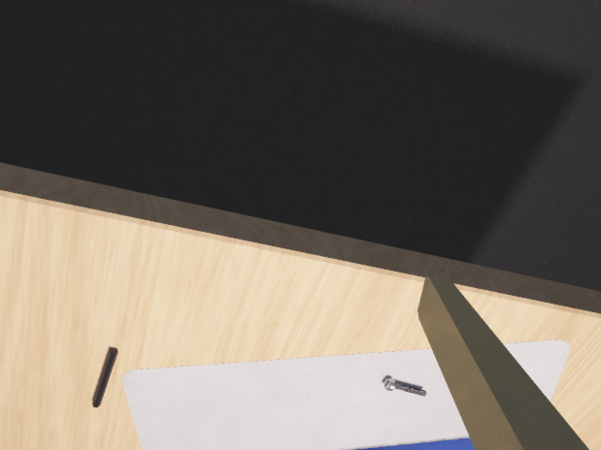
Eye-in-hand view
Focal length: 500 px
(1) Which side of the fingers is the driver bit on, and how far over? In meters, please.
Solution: left 0.072 m
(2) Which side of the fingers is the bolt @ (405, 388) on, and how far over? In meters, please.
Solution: right 0.115 m
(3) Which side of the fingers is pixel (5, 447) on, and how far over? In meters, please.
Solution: left 0.154 m
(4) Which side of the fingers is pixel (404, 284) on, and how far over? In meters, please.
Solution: right 0.102 m
